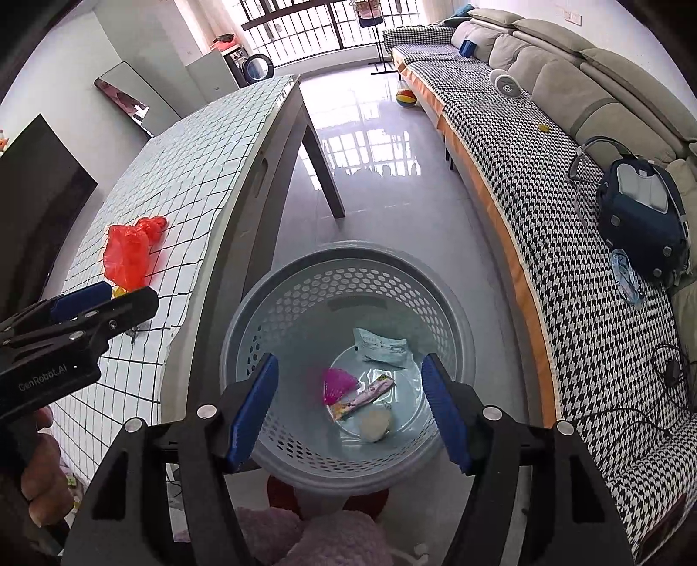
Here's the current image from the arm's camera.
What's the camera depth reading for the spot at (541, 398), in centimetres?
48.5 centimetres
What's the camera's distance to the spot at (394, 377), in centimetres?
46.2 centimetres
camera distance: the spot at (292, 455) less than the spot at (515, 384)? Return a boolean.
True
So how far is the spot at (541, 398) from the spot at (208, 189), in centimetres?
83.1 centimetres
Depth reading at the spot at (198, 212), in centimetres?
36.9 centimetres
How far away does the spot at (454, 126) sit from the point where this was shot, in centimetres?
83.9 centimetres
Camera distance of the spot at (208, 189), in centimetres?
39.5 centimetres
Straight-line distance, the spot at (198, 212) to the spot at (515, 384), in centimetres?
104.2 centimetres
